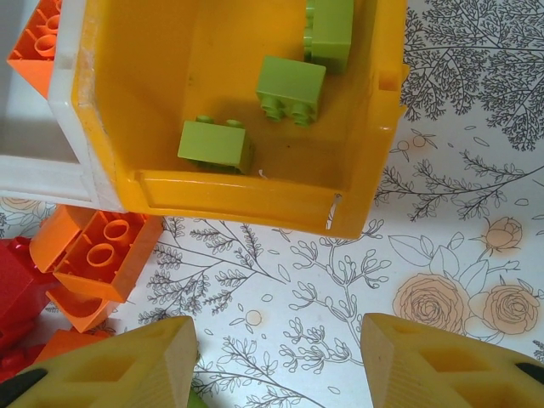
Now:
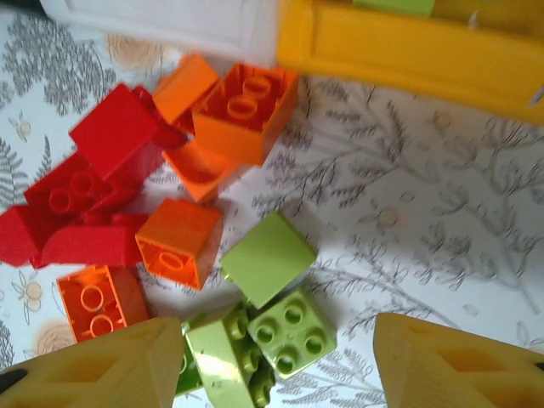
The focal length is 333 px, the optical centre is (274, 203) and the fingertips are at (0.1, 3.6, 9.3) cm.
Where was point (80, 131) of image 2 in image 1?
out of view
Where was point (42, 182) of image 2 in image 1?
out of view
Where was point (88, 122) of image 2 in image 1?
out of view
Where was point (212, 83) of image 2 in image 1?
[76, 234]
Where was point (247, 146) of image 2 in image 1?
[107, 290]
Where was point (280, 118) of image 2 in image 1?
[140, 251]
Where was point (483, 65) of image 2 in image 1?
[281, 205]
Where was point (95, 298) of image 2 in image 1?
out of view
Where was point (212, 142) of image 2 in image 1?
[77, 289]
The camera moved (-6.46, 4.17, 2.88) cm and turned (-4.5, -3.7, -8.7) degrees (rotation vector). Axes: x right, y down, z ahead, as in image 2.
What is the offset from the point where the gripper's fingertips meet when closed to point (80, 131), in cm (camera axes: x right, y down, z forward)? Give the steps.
Match in image 1: out of view, so can't triangulate
Depth ~ 16.1 cm
Right of the camera = (x - centre x) * depth / focal length = (80 - 274) * 16.1 / 333 = -9.4 cm
Down from the camera = (y - centre y) * depth / focal length = (131 - 203) * 16.1 / 333 = -3.5 cm
Offset = (right, down, depth) - fingertips = (-9.4, -3.5, 16.1) - (0.1, 3.6, 9.3) = (-9.5, -7.1, 6.8) cm
Between the fingers? no
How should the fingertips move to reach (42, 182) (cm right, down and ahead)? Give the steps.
Match in image 1: out of view, so can't triangulate
Depth ~ 17.3 cm
Right of the camera ~ -12.3 cm
Down from the camera ~ -1.1 cm
Offset = (right, down, depth) - fingertips = (-12.3, -1.1, 17.3) - (0.1, 3.6, 9.3) = (-12.4, -4.7, 8.0) cm
Between the fingers? no
